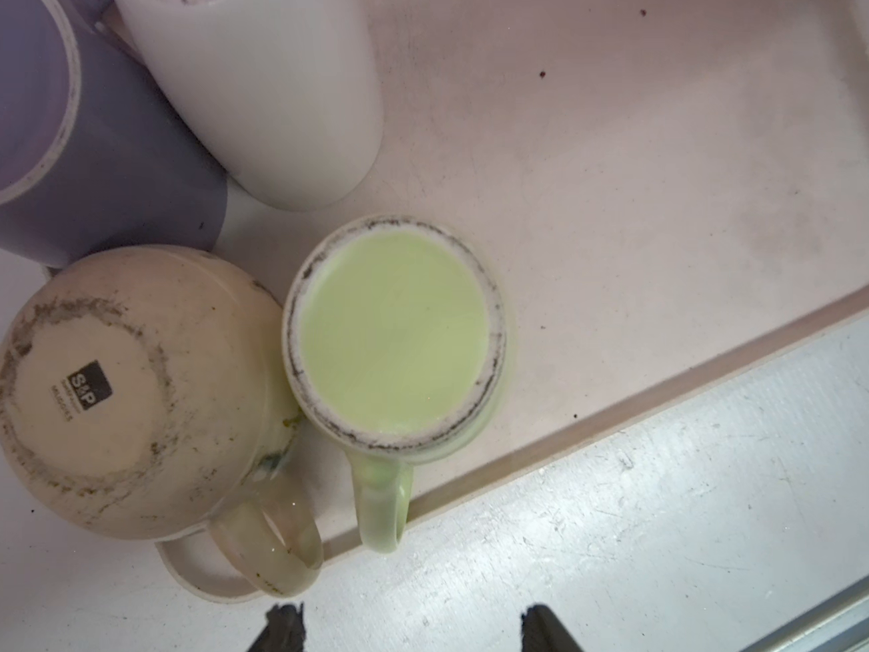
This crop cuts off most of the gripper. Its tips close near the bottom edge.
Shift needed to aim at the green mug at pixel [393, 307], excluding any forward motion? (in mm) 4mm to the left, 52mm up
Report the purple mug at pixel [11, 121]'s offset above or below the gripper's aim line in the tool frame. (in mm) 92mm up
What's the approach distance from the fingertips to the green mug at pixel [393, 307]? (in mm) around 49mm
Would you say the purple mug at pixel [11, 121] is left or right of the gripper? left
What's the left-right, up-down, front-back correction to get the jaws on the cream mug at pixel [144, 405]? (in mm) 76mm to the left, 23mm up, 52mm forward
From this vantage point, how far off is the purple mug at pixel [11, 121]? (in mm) around 134mm
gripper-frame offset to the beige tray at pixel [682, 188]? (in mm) 130mm to the right, 68mm up, 163mm forward
